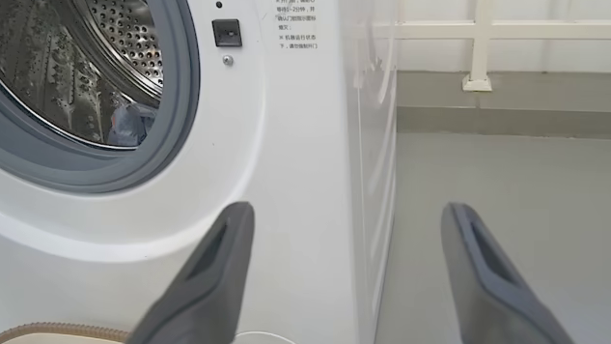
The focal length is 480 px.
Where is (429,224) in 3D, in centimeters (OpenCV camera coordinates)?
(21.9, 9.4, 85.5)

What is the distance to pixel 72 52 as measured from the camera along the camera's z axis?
26.55 inches

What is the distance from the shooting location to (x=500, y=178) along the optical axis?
3.163 ft

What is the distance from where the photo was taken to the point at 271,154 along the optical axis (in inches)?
15.47

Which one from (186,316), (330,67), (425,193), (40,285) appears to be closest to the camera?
(186,316)

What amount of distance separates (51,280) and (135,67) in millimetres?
298

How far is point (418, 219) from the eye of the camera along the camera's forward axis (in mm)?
869

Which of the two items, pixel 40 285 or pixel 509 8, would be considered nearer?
pixel 40 285

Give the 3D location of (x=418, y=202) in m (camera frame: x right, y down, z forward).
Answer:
(0.215, 0.058, 0.917)

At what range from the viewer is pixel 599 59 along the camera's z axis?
1.173m

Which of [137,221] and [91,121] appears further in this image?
[91,121]

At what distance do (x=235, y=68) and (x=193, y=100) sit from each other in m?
0.054

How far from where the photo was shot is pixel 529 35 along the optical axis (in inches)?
41.06

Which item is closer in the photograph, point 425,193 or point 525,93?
point 425,193

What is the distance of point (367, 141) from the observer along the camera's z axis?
1.487ft

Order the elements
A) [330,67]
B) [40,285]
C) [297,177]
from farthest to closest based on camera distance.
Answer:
[40,285] → [297,177] → [330,67]

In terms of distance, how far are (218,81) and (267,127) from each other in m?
0.056

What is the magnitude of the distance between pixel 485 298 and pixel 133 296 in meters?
0.526

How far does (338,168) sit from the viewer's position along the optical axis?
1.260 ft

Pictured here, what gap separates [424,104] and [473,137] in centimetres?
14.0

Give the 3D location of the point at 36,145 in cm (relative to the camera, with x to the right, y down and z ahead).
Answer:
(-28.9, -2.9, 52.0)

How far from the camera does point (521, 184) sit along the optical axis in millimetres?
940

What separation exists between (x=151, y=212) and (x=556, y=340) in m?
0.462
